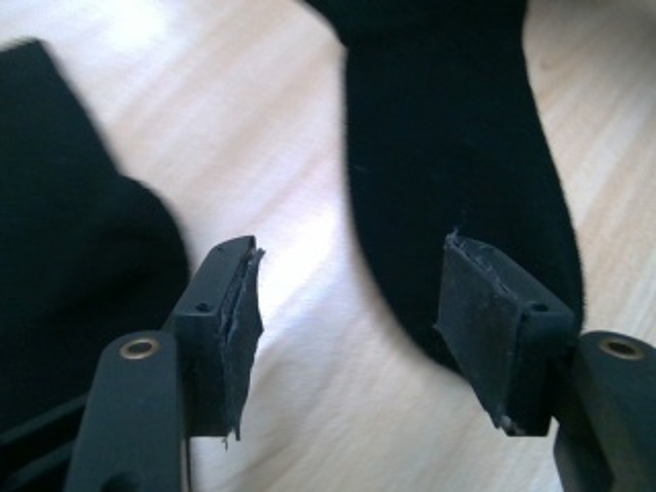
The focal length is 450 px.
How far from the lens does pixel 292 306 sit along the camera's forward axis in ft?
0.469

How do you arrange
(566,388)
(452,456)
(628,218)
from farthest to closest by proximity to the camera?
(628,218)
(452,456)
(566,388)

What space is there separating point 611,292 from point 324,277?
9.8 cm

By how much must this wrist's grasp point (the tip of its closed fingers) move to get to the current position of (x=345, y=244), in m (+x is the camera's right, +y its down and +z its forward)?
(0.003, -0.008, 0.041)

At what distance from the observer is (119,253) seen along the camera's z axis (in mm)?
140

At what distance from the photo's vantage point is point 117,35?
191 mm

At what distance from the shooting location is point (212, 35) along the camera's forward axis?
19.6 centimetres

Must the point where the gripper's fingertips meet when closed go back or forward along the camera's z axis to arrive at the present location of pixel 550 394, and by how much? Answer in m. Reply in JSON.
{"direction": "back", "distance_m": 0.042}

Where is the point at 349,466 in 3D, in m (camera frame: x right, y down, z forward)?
(0.006, 0.061, 0.124)

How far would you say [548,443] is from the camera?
13.2 centimetres

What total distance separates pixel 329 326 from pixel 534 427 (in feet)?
0.244

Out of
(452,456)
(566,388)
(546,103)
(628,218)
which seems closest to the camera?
(566,388)

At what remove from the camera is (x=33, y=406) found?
121mm

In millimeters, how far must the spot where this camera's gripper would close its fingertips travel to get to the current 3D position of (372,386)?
41

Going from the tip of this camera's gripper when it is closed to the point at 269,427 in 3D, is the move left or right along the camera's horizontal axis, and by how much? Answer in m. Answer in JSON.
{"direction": "left", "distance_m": 0.020}

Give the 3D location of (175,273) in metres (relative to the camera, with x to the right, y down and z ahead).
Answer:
(-0.050, 0.009, 0.142)

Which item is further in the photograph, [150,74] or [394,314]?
[150,74]

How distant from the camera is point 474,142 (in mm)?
179

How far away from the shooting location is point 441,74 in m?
0.195

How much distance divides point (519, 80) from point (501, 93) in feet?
0.041

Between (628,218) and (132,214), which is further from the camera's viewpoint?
(628,218)

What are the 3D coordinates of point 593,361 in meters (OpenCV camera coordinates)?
(0.037, 0.016, 0.065)

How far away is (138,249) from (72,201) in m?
0.033

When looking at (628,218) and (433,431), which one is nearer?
(433,431)

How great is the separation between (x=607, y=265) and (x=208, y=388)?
0.147 m

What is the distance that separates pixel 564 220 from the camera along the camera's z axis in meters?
0.167

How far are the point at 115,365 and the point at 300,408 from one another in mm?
75
